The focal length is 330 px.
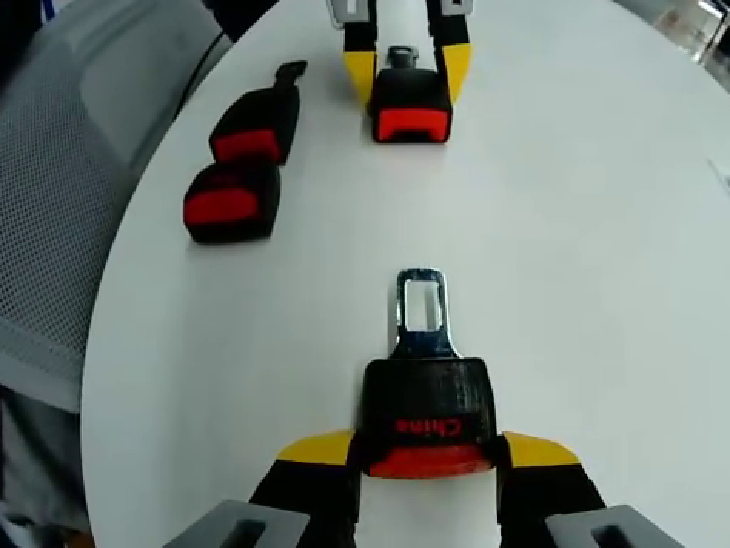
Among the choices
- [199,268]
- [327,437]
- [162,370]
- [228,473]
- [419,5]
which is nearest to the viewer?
[327,437]

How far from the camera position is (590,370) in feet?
0.443

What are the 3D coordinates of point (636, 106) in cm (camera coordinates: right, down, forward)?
(31.3, -20.6, 25.0)

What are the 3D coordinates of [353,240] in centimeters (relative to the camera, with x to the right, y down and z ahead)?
(-0.6, -1.8, 17.7)

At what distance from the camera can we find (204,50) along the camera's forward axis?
0.299m

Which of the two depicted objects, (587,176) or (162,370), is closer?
(162,370)

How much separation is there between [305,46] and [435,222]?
279 millimetres

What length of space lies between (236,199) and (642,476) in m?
0.267

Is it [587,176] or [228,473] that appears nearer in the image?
[228,473]

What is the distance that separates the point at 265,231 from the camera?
6.72 inches

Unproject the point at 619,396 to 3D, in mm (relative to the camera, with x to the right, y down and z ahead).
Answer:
(133, 67, 126)

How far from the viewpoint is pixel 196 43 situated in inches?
11.31

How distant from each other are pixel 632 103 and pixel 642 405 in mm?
351

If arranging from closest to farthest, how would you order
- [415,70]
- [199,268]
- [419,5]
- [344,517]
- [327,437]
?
[344,517] → [327,437] → [199,268] → [415,70] → [419,5]

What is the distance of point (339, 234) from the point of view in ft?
0.589

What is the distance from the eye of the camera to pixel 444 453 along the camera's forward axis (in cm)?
9.9

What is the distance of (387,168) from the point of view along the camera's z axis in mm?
200

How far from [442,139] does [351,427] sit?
0.180 metres

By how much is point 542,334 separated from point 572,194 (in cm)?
10.8

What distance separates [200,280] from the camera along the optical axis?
0.173 metres

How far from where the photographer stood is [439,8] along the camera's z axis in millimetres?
166

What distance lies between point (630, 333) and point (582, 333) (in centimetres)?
3.7

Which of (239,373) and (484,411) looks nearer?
(484,411)
